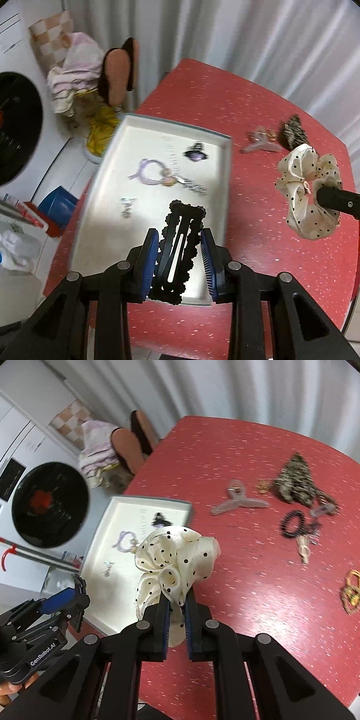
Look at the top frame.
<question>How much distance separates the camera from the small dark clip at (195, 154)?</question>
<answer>11.7 inches</answer>
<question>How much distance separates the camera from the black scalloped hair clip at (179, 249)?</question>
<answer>4.4 inches</answer>
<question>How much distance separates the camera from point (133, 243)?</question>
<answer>9.4 inches</answer>
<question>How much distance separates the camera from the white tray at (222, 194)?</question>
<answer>11.0 inches</answer>
